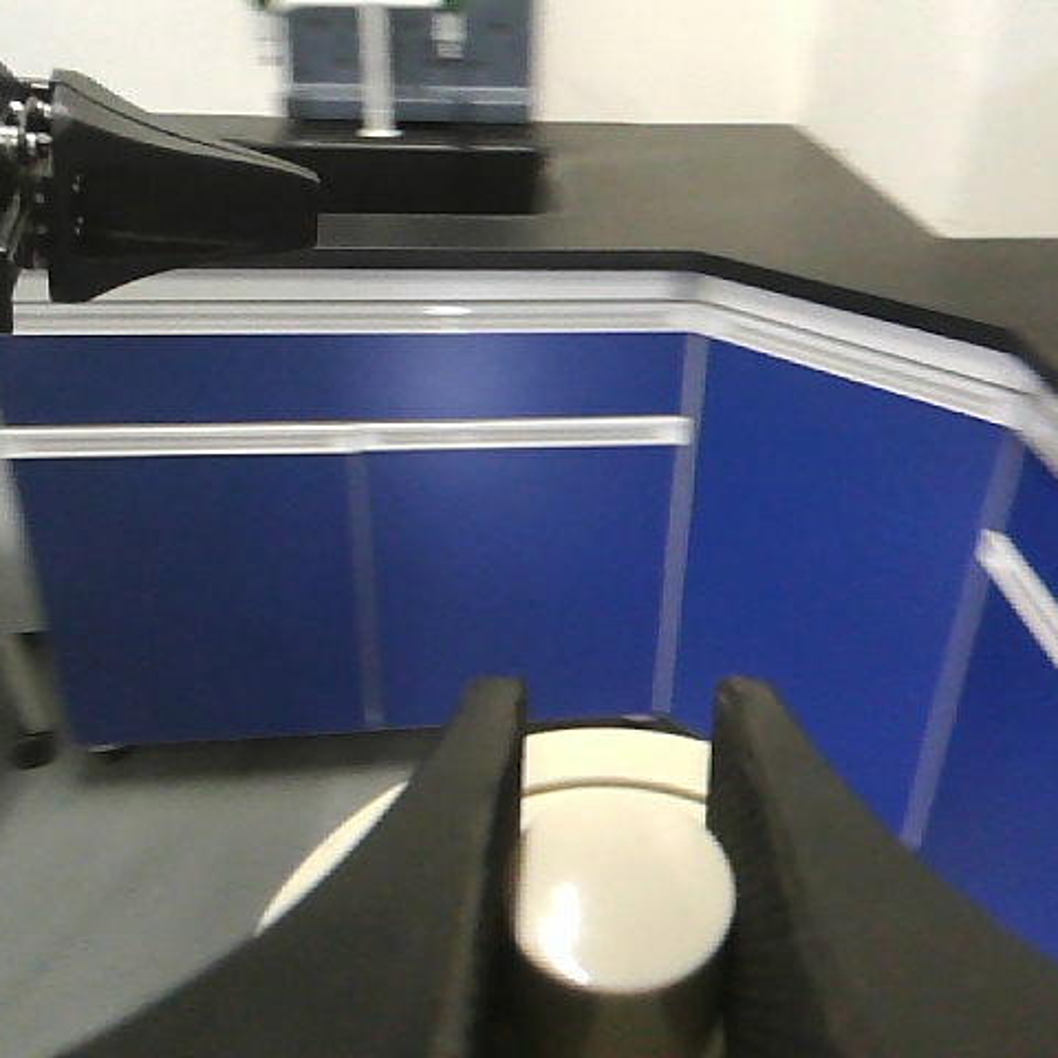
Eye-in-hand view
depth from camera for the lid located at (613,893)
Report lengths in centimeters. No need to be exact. 9
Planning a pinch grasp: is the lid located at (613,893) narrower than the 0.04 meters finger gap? Yes
